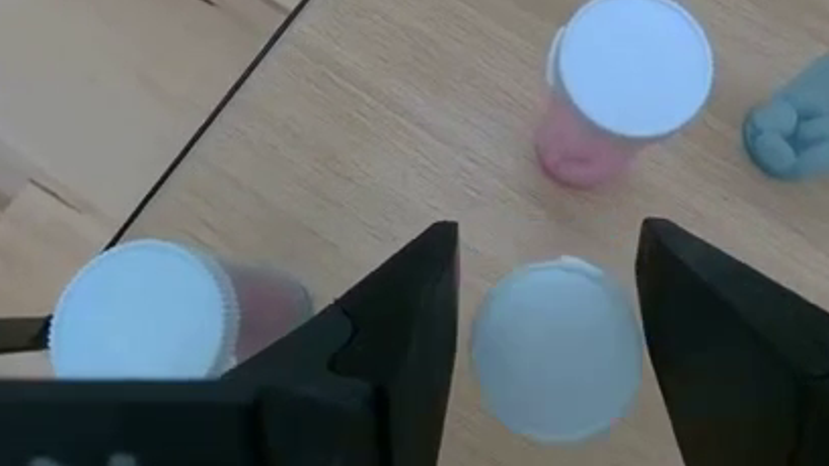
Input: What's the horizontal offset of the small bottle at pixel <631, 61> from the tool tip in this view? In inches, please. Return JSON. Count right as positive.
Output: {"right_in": 0.5}
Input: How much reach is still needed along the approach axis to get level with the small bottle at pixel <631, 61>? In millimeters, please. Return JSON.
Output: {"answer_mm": 12}
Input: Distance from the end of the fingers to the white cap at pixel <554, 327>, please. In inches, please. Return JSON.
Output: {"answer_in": 0.7}
